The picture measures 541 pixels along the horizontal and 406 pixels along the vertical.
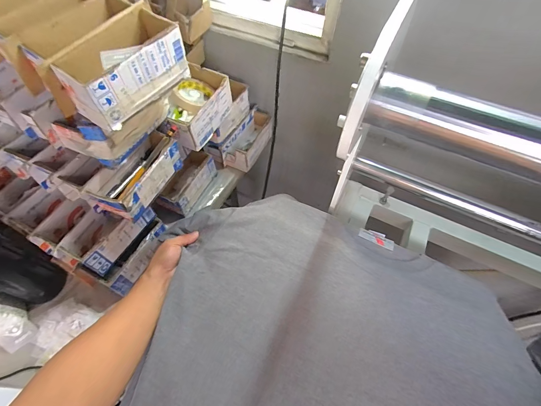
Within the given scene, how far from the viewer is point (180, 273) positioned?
48.1 centimetres

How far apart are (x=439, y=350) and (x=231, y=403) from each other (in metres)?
0.308

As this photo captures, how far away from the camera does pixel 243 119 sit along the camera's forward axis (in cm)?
74.4

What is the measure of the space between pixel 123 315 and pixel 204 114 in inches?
15.06

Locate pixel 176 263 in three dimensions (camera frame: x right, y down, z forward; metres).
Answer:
(-0.169, 0.109, 0.499)

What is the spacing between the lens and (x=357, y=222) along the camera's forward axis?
26.23 inches

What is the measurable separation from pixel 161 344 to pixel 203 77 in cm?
53.6

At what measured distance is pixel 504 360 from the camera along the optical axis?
41.1 centimetres

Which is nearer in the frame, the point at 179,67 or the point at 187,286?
the point at 179,67

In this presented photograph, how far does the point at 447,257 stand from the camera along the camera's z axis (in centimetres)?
110.5

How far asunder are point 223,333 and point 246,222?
19.4cm

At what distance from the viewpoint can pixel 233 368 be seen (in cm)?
39.3

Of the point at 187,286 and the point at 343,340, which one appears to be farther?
the point at 187,286

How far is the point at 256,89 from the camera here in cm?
77.2

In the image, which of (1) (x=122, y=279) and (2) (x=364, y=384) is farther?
(1) (x=122, y=279)

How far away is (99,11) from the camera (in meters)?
0.421

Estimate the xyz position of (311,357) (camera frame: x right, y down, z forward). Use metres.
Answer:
(0.060, 0.223, 0.401)

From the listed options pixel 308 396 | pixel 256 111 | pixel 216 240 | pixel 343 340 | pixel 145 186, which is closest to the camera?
pixel 308 396

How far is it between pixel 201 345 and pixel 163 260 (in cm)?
16.1

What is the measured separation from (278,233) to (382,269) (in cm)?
19.1

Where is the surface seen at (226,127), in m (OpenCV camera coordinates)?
(-0.107, -0.184, 0.676)

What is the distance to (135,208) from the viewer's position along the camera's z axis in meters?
0.466

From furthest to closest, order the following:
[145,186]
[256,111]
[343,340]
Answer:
[256,111] > [145,186] > [343,340]
